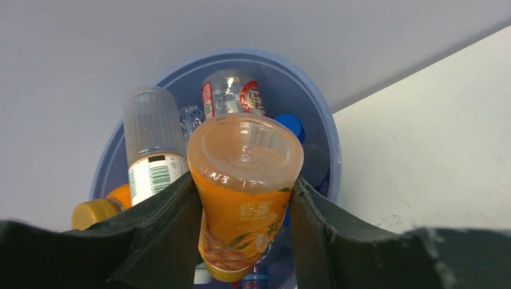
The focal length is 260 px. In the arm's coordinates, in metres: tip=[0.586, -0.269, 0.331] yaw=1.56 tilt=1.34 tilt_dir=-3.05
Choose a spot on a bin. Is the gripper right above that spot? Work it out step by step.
Bin: at (291, 94)
Spot straight below the gripper: (245, 177)
Error right in the image ≈ 0.015 m
Error up in the image ≈ 0.094 m
Image right, in the arm's axes = (cos(yaw), sin(yaw)) = (cos(1.56), sin(1.56)) = (0.011, 1.000)
Image up, in the arm's axes = (-sin(yaw), cos(yaw)) = (-1.000, 0.011)
Move = error right * image right + error up * image up = 0.015 * (0.011, 1.000) + 0.094 * (-1.000, 0.011) = (-0.094, 0.016) m
New position = tip + move = (0.586, -0.269) + (-0.094, 0.016) = (0.492, -0.253) m
Length of the move = sqrt((-0.094)^2 + 0.016^2) = 0.095 m
Lined up (within 0.02 m)? 0.095 >= 0.02, so no
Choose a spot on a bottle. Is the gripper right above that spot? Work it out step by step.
Bottle: at (245, 159)
Spot straight below the gripper: (245, 177)
Error right in the image ≈ 0.014 m
Error up in the image ≈ -0.003 m
Image right, in the arm's axes = (cos(yaw), sin(yaw)) = (cos(1.56), sin(1.56)) = (0.011, 1.000)
Image up, in the arm's axes = (-sin(yaw), cos(yaw)) = (-1.000, 0.011)
Move = error right * image right + error up * image up = 0.014 * (0.011, 1.000) + (-0.003) * (-1.000, 0.011) = (0.003, 0.014) m
New position = tip + move = (0.586, -0.269) + (0.003, 0.014) = (0.589, -0.255) m
Length of the move = sqrt(0.003^2 + 0.014^2) = 0.014 m
Lined up (within 0.02 m)? 0.014 < 0.02, so yes
